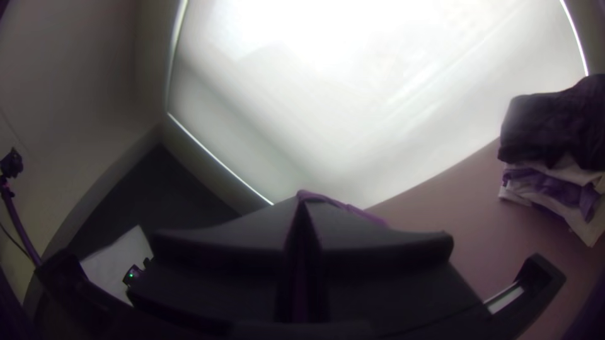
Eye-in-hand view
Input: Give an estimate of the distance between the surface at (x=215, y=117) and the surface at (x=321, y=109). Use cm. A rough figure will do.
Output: about 63 cm
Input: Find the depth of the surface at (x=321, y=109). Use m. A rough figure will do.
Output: about 0.84 m
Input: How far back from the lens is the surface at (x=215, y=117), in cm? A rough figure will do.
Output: about 113 cm
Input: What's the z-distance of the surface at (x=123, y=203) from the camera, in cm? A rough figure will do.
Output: about 131 cm
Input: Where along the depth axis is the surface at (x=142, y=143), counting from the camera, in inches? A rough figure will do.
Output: about 56 in
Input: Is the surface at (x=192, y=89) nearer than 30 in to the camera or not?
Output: no
